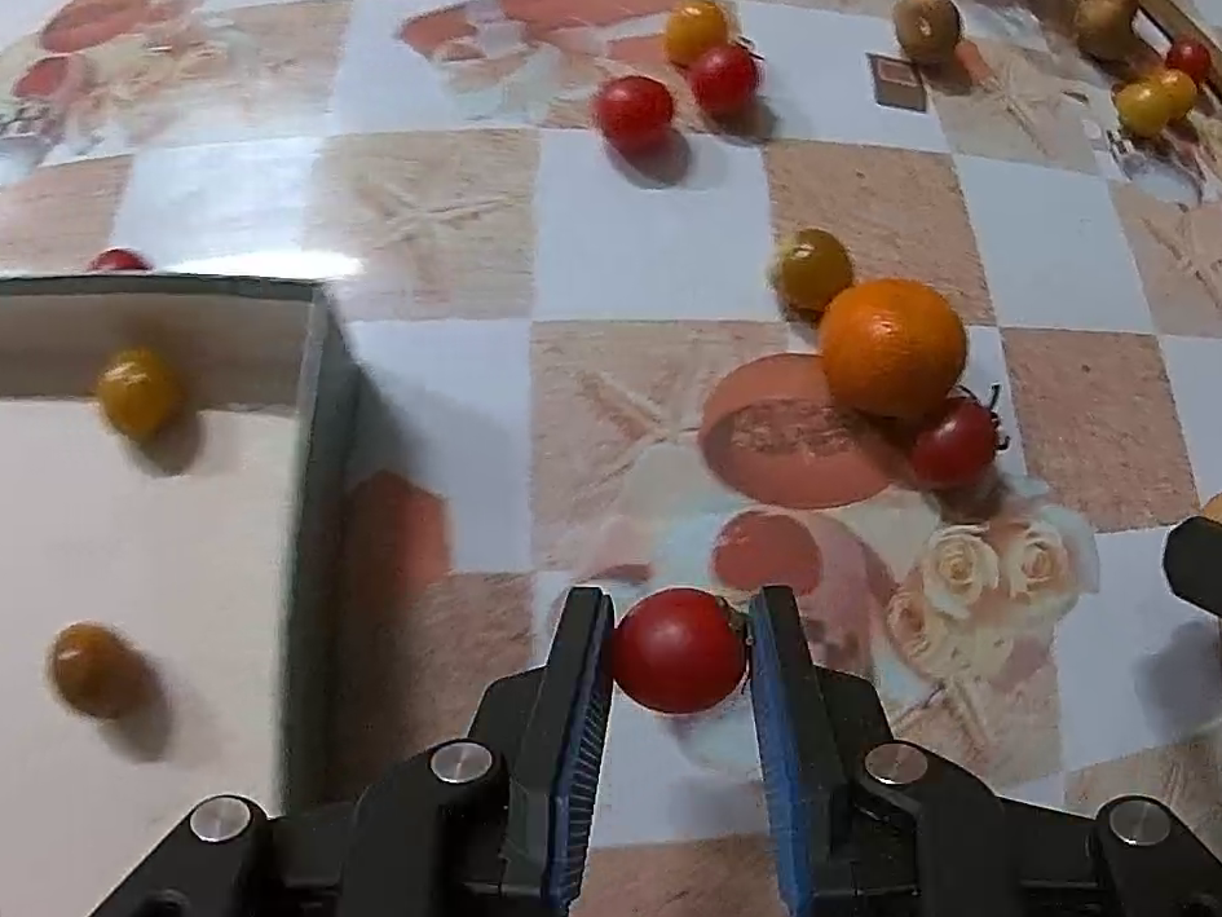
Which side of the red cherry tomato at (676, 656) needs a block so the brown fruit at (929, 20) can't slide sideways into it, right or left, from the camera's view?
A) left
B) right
B
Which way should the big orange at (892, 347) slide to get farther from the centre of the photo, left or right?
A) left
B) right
B
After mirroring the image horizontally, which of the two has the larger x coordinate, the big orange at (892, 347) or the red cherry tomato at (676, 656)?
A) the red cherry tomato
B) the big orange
A
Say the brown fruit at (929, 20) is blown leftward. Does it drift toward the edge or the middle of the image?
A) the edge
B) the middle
B
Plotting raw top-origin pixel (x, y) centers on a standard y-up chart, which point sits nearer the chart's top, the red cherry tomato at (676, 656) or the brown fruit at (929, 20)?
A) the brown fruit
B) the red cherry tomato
B
